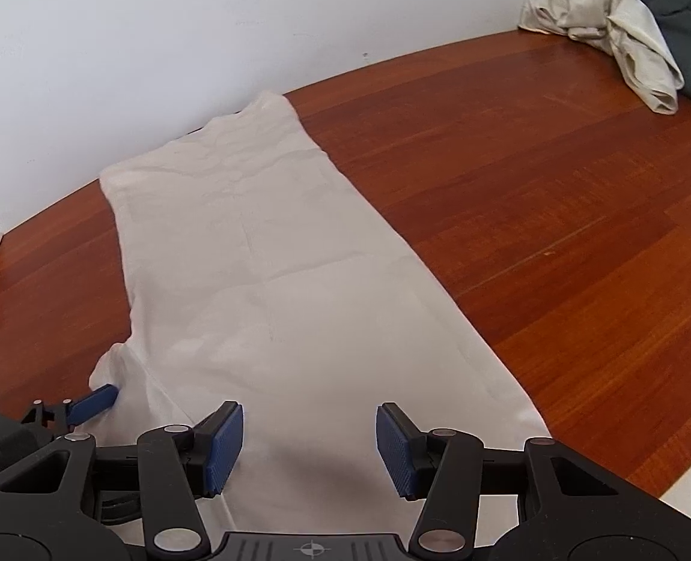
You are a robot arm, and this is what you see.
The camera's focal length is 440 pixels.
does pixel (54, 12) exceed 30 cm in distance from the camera yes
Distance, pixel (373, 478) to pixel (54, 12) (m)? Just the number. 0.682
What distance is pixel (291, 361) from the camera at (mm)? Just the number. 347
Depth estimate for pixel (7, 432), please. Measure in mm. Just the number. 160
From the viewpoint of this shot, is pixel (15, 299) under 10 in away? no
